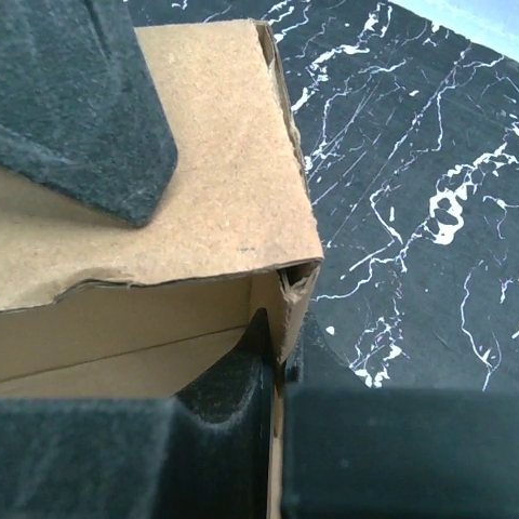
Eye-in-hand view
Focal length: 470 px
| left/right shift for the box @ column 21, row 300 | 3.4 centimetres left |
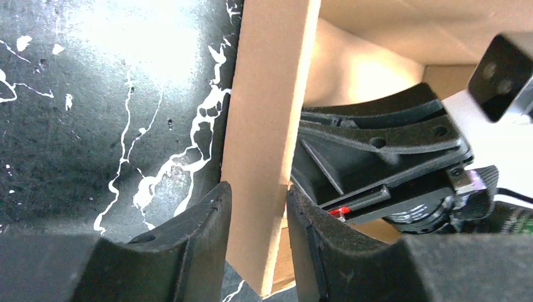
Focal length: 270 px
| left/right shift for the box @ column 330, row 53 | 5.9 centimetres right |
